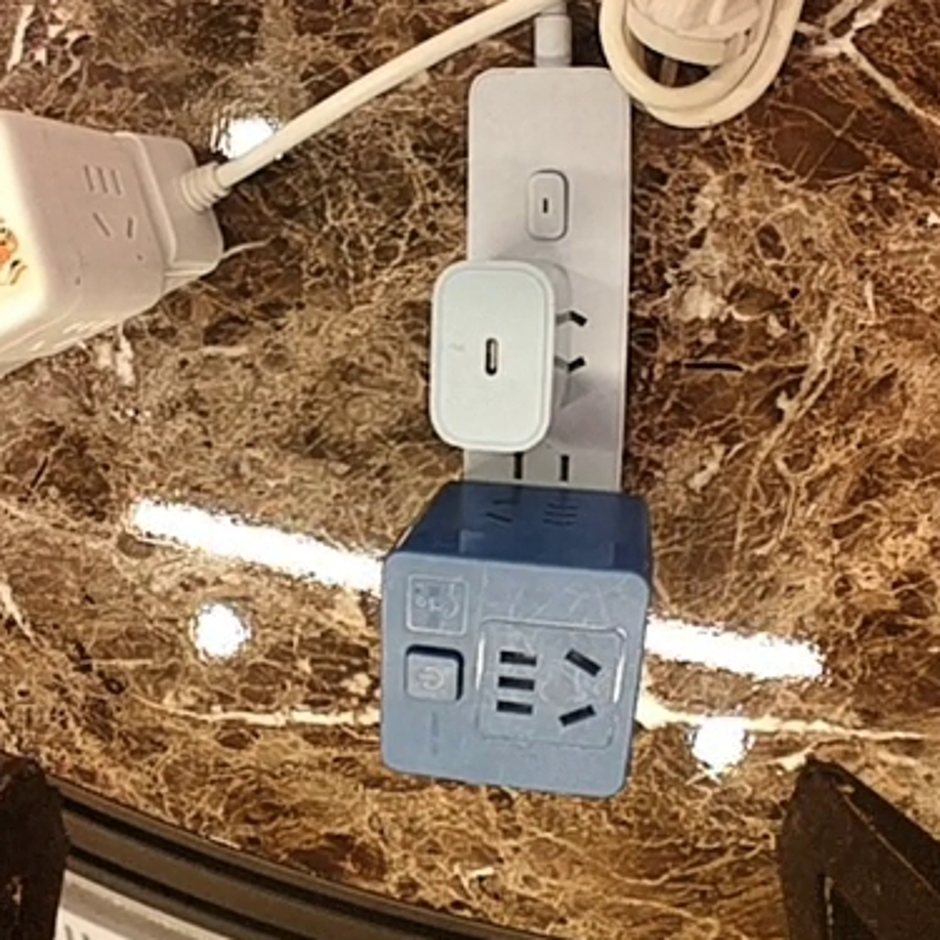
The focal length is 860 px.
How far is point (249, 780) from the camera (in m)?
0.308
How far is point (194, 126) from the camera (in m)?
0.273
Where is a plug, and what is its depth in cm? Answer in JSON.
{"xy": [500, 367], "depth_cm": 19.0}
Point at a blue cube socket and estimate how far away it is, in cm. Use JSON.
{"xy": [515, 585], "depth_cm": 17.9}
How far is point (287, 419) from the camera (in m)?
0.280
